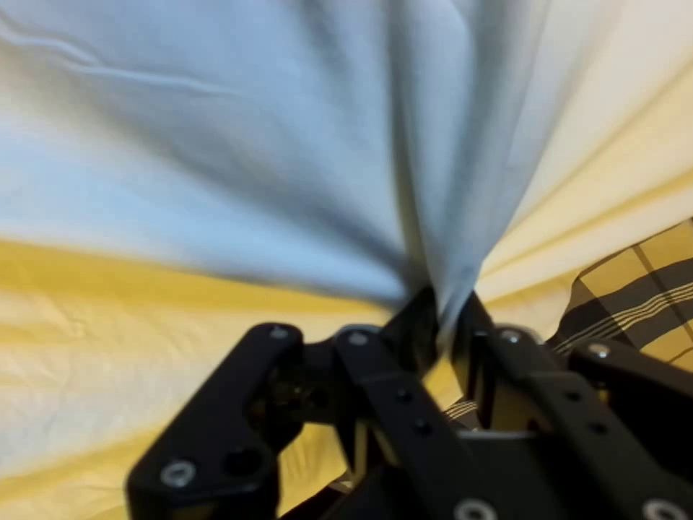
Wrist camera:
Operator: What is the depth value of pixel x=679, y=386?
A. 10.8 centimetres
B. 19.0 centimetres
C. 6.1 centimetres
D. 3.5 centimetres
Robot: A
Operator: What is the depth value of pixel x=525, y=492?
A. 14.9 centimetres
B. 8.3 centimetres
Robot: B
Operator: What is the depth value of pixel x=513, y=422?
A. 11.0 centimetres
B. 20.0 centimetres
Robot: A
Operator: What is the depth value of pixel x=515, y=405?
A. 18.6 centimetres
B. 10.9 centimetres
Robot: B
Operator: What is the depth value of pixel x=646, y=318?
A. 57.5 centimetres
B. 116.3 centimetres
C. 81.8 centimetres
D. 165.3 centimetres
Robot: C
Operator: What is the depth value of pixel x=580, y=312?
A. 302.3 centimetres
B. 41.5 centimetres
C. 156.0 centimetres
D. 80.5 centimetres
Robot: D
